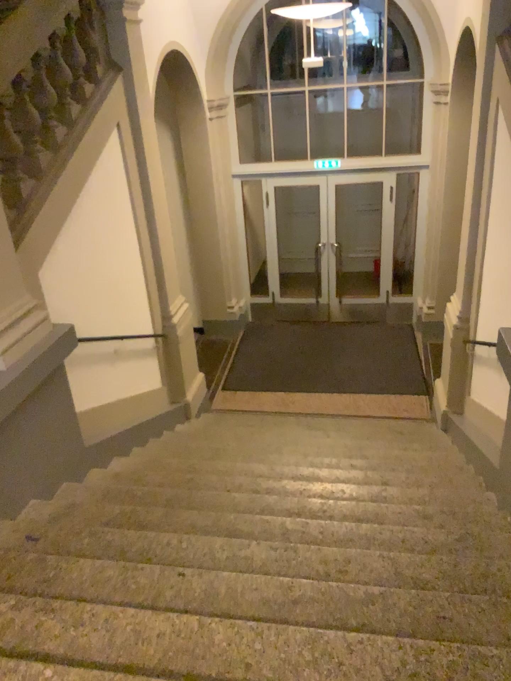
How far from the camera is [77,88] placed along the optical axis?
4234 mm

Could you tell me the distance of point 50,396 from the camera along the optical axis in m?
3.38

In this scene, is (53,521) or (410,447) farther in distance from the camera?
(410,447)

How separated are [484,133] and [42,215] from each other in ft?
11.0

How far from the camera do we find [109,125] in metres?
4.55

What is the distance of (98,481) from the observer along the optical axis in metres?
3.72

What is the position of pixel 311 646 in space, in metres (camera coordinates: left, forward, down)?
(-0.18, 1.84, 1.01)

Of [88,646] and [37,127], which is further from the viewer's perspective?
[37,127]

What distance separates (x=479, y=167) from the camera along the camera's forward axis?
4582 mm

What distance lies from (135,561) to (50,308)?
73.0 inches

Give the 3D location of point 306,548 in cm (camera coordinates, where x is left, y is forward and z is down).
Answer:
(-24, 265, 100)

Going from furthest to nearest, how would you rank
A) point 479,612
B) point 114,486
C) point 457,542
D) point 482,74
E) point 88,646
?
point 482,74 → point 114,486 → point 457,542 → point 479,612 → point 88,646

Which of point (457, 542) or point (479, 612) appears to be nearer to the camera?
point (479, 612)

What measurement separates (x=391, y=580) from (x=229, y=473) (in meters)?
1.77

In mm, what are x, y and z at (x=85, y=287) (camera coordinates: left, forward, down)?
(1245, 4188, -337)

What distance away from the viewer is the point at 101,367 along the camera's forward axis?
4434 millimetres

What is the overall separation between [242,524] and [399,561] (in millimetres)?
847

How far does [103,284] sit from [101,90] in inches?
60.9

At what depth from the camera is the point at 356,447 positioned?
185 inches

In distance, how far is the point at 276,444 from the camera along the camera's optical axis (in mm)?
4789

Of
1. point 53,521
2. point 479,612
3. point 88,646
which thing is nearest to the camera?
point 88,646

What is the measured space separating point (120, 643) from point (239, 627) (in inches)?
15.5

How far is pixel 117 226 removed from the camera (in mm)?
4660
